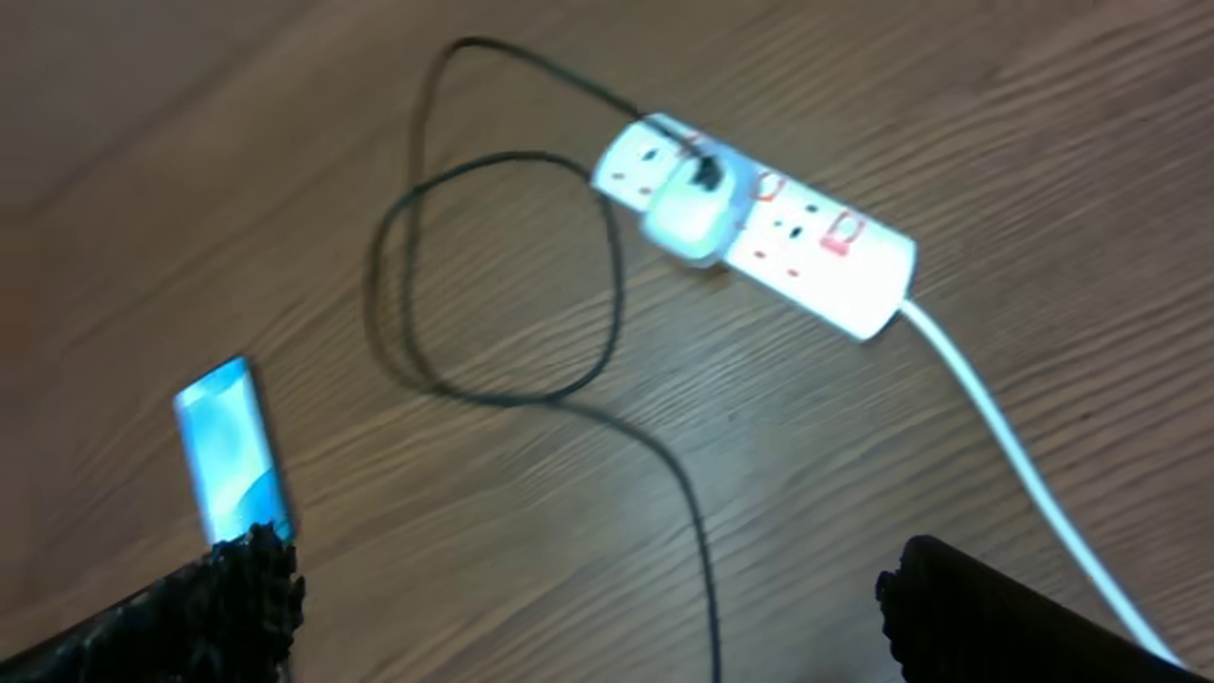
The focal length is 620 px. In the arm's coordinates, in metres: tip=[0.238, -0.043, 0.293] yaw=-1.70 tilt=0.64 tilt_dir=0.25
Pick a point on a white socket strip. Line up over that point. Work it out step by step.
White socket strip: pixel (810, 247)
Going straight down, the gripper lands at: (734, 471)
Error right in the picture ≈ 0.051 m
Error up in the picture ≈ 0.133 m
Picture right, in the arm's axes = (cos(yaw), sin(yaw)) = (cos(-1.70), sin(-1.70)) = (-0.129, -0.992)
Picture up, in the arm's axes = (-sin(yaw), cos(yaw)) = (0.992, -0.129)
Move = error right × picture right + error up × picture up = 0.051 × (-0.129, -0.992) + 0.133 × (0.992, -0.129) = (0.125, -0.068) m
Target = tip + move = (0.238, -0.043) + (0.125, -0.068) = (0.363, -0.111) m
Length of the move = √(0.125² + (-0.068)²) = 0.142 m
Lined up before the move (within 0.02 m)? 0.142 ≥ 0.02, so no
